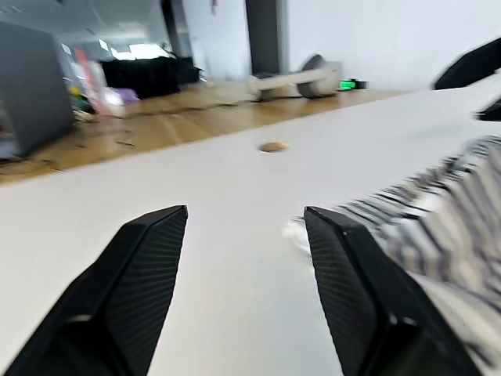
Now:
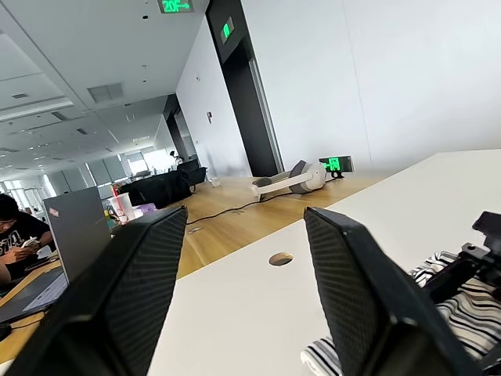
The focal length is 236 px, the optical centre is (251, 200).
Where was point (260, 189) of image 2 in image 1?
[260, 83]
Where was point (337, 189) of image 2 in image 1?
[350, 97]
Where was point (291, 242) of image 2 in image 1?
[287, 136]
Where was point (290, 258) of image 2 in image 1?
[284, 148]
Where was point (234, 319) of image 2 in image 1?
[203, 191]
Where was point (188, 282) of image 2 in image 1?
[155, 157]
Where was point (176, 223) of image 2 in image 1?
on the gripper
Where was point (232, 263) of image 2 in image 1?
[213, 146]
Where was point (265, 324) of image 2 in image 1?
[242, 199]
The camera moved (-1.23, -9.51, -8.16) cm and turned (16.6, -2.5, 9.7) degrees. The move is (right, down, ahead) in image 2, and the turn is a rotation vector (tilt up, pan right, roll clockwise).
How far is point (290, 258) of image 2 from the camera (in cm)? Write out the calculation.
Same point in image 1: (284, 148)
Lens distortion: small
Without the rotation = (284, 148) rotated by (-16.6, 2.5, -9.7) degrees = (290, 211)
Disparity in y = 211 − 258 = -47 px
Pixels from centre = 211 − 200 = 11 px
Depth = (focal length × move down − pixels from centre × move ahead) ÷ disparity = (236 × (-9.51) − 11 × (-8.16)) ÷ (-47) = (-2244.36 − (-89.76)) ÷ (-47) = -2154.6 ÷ (-47) = 45.8 cm
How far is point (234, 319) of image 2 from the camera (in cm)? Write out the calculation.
Same point in image 1: (203, 191)
Lens distortion: small
Without the rotation = (203, 191) rotated by (-16.6, 2.5, -9.7) degrees = (217, 268)
Disparity in y = 268 − 319 = -51 px
Pixels from centre = 268 − 200 = 68 px
Depth = (focal length × move down − pixels from centre × move ahead) ÷ disparity = (236 × (-9.51) − 68 × (-8.16)) ÷ (-51) = (-2244.36 − (-554.88)) ÷ (-51) = -1689.48 ÷ (-51) = 33.1 cm
